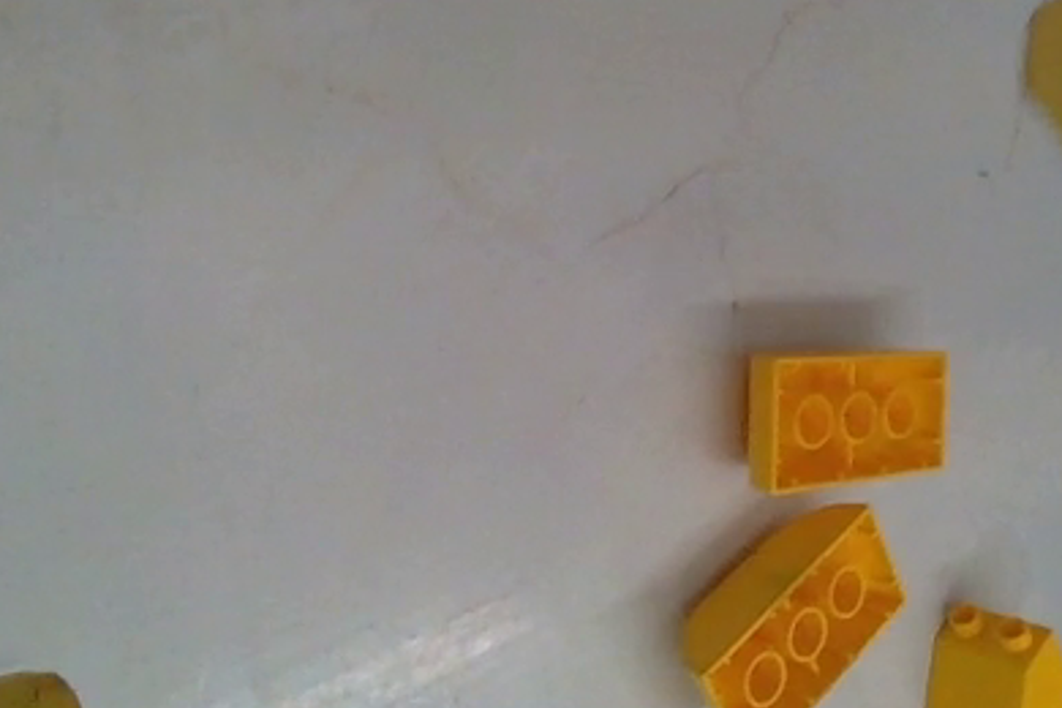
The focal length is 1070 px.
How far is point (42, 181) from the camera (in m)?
0.175
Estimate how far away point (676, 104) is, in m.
0.253
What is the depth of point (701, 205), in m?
0.259
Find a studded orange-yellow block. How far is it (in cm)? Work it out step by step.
Pixel: (774, 635)
Opposite edges: (736, 569), (842, 674)
Apparent size = sqrt((842 - 736)^2 + (674 - 569)^2) = 149 px
True size ≈ 3.8 cm
Depth = focal length * true size / apparent size = 1070 * 3.8 / 149 = 27.3 cm
